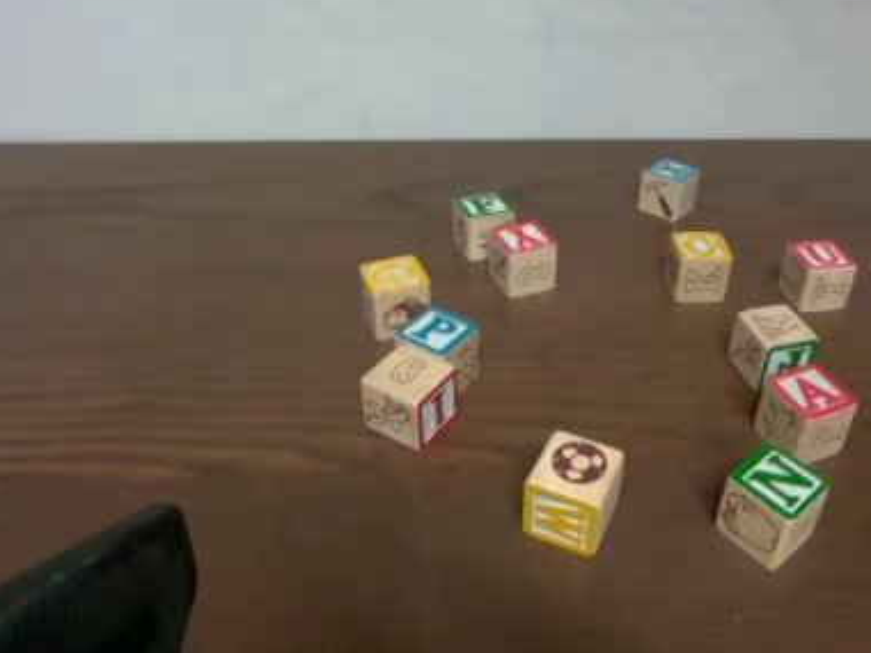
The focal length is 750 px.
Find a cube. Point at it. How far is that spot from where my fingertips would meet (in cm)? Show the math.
Where the fingertips would meet: pixel (539, 548), depth ~ 9.5 cm
Cube: pixel (574, 482), depth ~ 27.6 cm
Forward = object depth - fingertip depth = 27.6 - 9.5 = 18.1 cm
Right of the fingertips ~ 1.1 cm
Down from the fingertips ~ 3.9 cm
Straight-line distance = sqrt(forward**2 + right**2 + down**2) = sqrt(18.1**2 + 1.1**2 + 3.9**2) = 18.5 cm
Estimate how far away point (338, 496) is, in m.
0.304
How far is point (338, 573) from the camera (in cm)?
27.4
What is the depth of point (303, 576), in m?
0.272
